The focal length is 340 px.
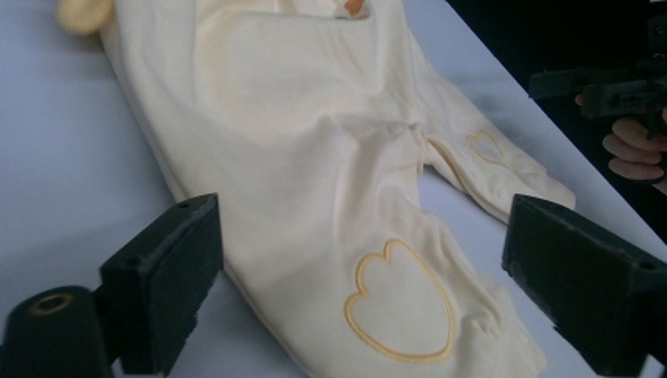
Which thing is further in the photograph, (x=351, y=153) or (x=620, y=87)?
(x=620, y=87)

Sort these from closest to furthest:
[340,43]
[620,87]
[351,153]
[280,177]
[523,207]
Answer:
[523,207] → [280,177] → [351,153] → [340,43] → [620,87]

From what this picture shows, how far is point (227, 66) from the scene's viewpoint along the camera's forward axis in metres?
0.20

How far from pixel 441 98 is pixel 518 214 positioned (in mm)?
267

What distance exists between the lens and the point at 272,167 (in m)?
0.18

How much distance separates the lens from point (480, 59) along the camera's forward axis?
0.48 meters

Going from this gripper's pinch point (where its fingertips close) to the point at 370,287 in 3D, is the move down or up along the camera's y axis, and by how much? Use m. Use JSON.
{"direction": "down", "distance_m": 0.037}

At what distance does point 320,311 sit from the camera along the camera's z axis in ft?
0.45

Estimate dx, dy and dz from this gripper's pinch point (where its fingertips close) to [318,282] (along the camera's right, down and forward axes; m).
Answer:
(-0.016, 0.032, 0.031)

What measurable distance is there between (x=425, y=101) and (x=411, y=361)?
208 millimetres

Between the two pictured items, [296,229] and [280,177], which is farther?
[280,177]

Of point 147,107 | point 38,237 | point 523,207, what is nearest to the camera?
point 523,207

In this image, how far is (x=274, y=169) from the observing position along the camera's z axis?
18.0cm

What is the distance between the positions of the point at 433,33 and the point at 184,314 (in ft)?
1.49

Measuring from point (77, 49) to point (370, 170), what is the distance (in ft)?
0.52

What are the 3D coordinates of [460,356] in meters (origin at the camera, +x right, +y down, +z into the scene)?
(0.059, 0.078, 0.159)

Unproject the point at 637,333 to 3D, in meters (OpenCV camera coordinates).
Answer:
(0.056, 0.027, 0.063)

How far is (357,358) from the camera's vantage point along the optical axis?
0.14 metres

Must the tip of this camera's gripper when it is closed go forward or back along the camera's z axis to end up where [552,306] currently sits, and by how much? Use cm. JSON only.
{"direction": "back", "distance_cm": 3.5}

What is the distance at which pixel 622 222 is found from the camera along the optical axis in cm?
42.0

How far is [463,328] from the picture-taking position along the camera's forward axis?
0.554 feet

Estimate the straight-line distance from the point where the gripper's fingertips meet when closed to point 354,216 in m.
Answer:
0.06

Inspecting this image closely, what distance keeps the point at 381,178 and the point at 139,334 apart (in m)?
0.15

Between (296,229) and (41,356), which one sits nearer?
(41,356)

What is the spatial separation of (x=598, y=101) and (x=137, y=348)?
0.36 m

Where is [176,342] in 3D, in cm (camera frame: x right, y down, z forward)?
(-3.3, 3.2, 7.2)

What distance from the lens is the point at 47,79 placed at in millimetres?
149
